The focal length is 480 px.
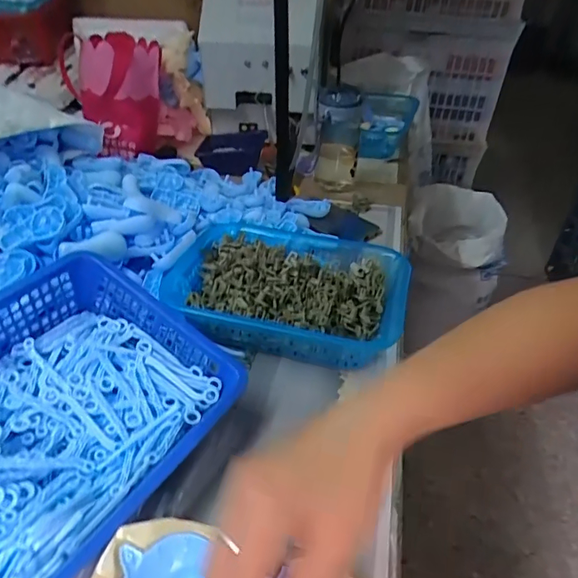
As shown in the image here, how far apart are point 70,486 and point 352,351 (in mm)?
265

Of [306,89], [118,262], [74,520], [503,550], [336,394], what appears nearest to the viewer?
[74,520]

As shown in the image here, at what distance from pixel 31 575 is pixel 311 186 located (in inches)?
28.09

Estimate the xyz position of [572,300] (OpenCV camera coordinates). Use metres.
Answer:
(0.198, 0.008, 0.334)

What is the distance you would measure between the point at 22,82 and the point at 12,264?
809 millimetres

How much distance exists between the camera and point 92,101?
0.852 m

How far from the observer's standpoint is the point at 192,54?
1.083m

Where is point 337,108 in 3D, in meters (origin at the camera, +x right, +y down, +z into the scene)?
(0.078, -0.287, 0.761)

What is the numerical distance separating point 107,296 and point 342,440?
304 millimetres

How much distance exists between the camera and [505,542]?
1058mm

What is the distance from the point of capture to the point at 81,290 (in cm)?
47.4

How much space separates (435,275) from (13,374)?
39.93 inches

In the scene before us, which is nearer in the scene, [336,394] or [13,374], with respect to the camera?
[13,374]

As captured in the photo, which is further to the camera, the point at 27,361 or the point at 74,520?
the point at 27,361

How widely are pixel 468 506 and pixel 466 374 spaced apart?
0.975 metres

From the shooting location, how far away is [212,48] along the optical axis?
87.4 centimetres

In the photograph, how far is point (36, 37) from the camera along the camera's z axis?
42.69 inches

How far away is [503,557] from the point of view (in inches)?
40.81

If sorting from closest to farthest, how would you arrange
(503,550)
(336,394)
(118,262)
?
1. (336,394)
2. (118,262)
3. (503,550)

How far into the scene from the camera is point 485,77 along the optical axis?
158.6 cm

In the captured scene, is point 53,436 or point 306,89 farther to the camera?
point 306,89

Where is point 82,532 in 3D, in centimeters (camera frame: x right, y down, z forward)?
(-13.9, 16.4, 32.2)

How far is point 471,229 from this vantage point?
1.361 metres
